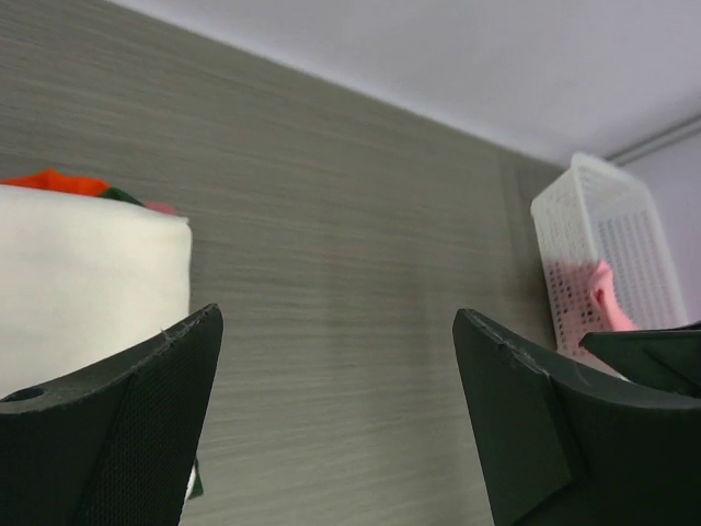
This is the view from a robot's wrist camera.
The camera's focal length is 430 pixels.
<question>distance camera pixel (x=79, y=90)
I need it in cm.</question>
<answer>Roughly 38.8 cm.</answer>
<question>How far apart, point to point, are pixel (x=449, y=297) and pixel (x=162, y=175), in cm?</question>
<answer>Roughly 37.2 cm.</answer>
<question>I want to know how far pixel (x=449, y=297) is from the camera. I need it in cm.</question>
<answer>Roughly 57.0 cm.</answer>
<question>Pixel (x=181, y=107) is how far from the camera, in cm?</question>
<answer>Roughly 43.7 cm.</answer>
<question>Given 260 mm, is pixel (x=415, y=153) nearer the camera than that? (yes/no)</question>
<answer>No.</answer>
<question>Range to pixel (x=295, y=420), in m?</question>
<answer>Roughly 0.410 m.</answer>
